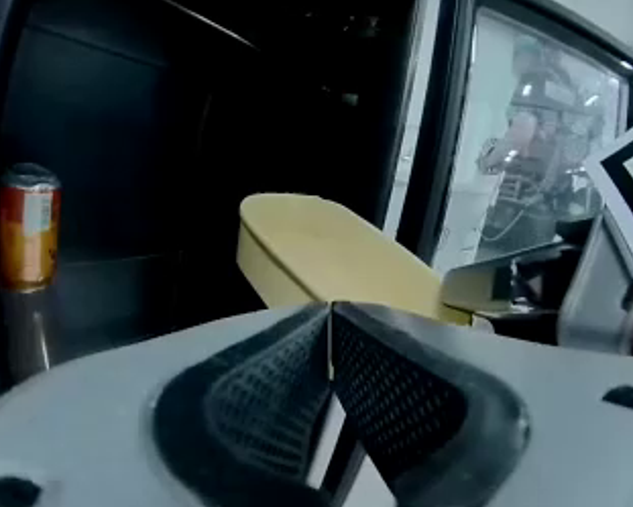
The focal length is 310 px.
1. How far off is the spot at pixel (257, 353) from the spot at pixel (583, 121)? Report lengths in centimetres. Just the number.
46.7
2. Does the camera see the spot at pixel (583, 121) from a shorter distance than the spot at pixel (45, 202)? Yes or no?
No.
3. Estimate how far from the lens the spot at pixel (347, 27) is. Report lengths in centimetres. Just the number.
25.2
